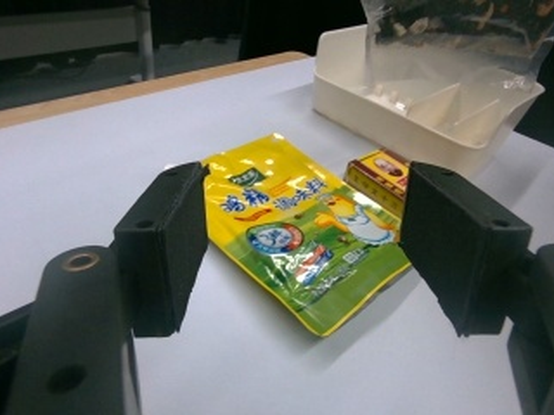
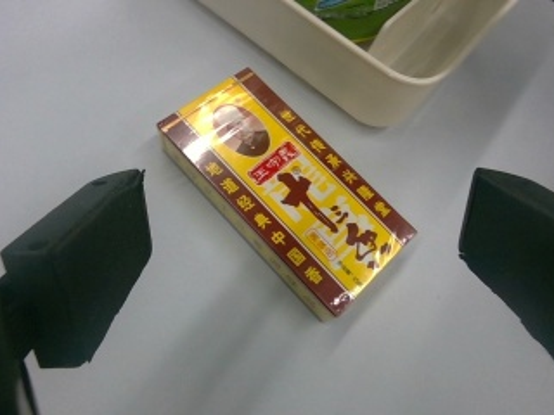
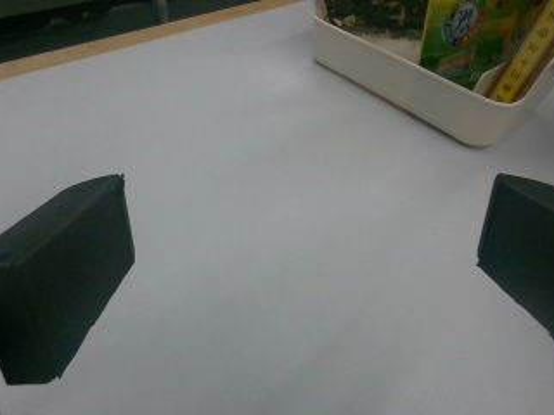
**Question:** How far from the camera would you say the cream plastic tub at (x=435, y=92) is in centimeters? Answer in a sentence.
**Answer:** From where the picture was taken, the cream plastic tub at (x=435, y=92) is about 32.2cm away.

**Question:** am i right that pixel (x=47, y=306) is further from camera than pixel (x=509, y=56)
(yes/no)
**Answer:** no

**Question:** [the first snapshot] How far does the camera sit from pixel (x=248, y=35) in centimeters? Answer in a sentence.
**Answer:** Looking through the camera, pixel (x=248, y=35) is about 154.6cm away.

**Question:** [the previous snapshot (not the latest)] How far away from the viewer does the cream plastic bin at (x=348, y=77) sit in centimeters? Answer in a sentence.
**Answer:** The depth of the cream plastic bin at (x=348, y=77) is 19.3cm.

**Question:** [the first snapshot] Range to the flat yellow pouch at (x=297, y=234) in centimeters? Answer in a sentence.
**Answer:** The flat yellow pouch at (x=297, y=234) is at a depth of 28.2cm.

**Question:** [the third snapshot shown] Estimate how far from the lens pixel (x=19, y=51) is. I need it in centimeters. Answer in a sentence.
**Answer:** Judging by eye, pixel (x=19, y=51) is 169.4cm from the camera.

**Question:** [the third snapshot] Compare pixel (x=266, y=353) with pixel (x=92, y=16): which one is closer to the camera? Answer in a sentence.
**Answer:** In the comparison between pixel (x=266, y=353) and pixel (x=92, y=16), the closer to the camera is pixel (x=266, y=353).

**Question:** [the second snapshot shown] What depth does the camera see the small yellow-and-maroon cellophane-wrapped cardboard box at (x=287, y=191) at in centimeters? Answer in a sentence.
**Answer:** Measured from the camera, the small yellow-and-maroon cellophane-wrapped cardboard box at (x=287, y=191) is 17.4cm away.

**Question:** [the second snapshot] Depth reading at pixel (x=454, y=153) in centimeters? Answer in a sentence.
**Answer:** The distance from the camera to pixel (x=454, y=153) is 22.9cm.

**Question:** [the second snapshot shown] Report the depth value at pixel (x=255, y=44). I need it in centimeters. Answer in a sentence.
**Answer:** The range from the camera to pixel (x=255, y=44) is 23.5cm.

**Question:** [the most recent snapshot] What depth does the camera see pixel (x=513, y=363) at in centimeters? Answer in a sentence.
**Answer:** Along the camera's viewing axis, pixel (x=513, y=363) is 20.1cm out.

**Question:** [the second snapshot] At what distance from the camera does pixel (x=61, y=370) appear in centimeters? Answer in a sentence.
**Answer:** Pixel (x=61, y=370) is at a depth of 15.2cm.

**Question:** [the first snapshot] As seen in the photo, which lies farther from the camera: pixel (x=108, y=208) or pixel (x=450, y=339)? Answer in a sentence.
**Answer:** When pixel (x=108, y=208) and pixel (x=450, y=339) are compared by camera distance, the farther is pixel (x=108, y=208).

